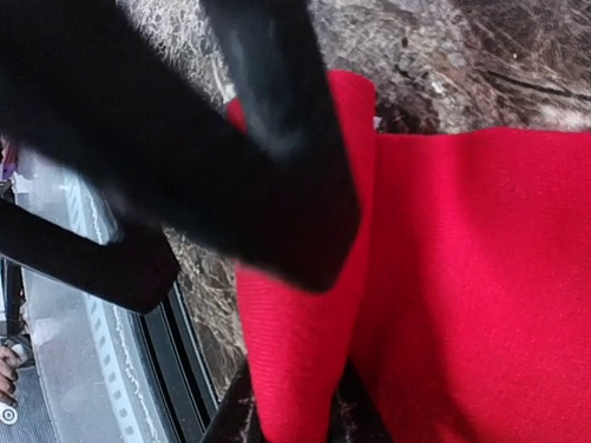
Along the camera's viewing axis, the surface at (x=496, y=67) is 6.3 centimetres out.
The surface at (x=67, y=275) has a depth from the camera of 6.9 centimetres.
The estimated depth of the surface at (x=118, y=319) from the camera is 18.5 centimetres.
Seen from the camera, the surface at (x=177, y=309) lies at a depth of 14.9 centimetres.
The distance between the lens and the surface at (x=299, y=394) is 6.0 centimetres.
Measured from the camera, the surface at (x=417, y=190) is 7.3 centimetres away.
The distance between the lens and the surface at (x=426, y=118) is 7.4 centimetres.
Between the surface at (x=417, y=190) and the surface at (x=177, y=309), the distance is 10.9 centimetres.
